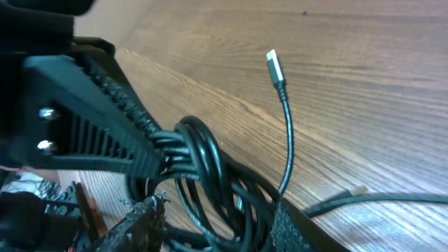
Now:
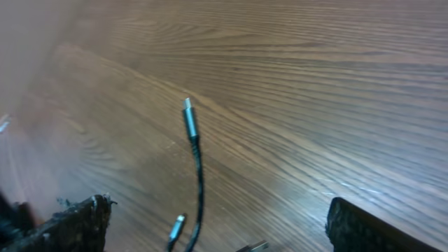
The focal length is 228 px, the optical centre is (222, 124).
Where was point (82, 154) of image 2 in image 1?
hidden
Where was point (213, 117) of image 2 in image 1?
[261, 124]
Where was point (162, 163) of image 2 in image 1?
hidden
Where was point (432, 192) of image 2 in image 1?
out of view
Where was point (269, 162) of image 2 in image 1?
[313, 168]
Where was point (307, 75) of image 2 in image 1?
[355, 94]
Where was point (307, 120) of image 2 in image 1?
[353, 134]
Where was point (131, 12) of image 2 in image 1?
[187, 26]
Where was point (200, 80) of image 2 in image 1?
[251, 91]
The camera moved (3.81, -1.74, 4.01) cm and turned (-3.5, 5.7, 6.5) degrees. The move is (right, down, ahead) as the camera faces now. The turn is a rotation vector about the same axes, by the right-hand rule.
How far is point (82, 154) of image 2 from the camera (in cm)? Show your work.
Same point in image 1: hidden, so can't triangulate
Depth by eye ≈ 45.7 cm
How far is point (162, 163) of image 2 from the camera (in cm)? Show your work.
Same point in image 1: hidden, so can't triangulate
Depth by eye ≈ 34.1 cm
